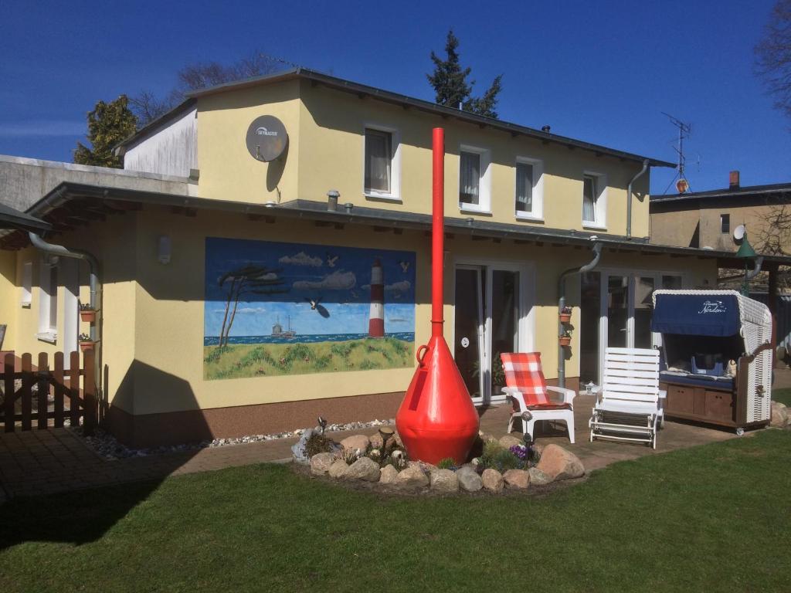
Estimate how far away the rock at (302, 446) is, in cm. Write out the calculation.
Edges: (307, 428), (298, 463)
Real span ≈ 37.2 cm
Span in the image = √((307 − 298)² + (463 − 428)²) = 36 px
Focal length ≈ 660 px
Distance from the camera = focal length × real span / span in the image = 660 × 37.2 / 36 = 682.0 cm
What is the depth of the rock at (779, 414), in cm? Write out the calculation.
Edges: (780, 402), (780, 427)
Real span ≈ 37.0 cm
Span in the image = 427 − 402 = 25 px
Distance from the camera = focal length × real span / span in the image = 660 × 37.0 / 25 = 976.8 cm
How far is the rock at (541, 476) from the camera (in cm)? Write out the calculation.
Edges: (528, 478), (552, 478)
Real span ≈ 22.5 cm
Span in the image = 552 − 528 = 24 px
Distance from the camera = focal length × real span / span in the image = 660 × 22.5 / 24 = 618.8 cm
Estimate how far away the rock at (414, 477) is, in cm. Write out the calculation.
Edges: (395, 478), (428, 478)
Real span ≈ 31.1 cm
Span in the image = 428 − 395 = 33 px
Distance from the camera = focal length × real span / span in the image = 660 × 31.1 / 33 = 622.0 cm
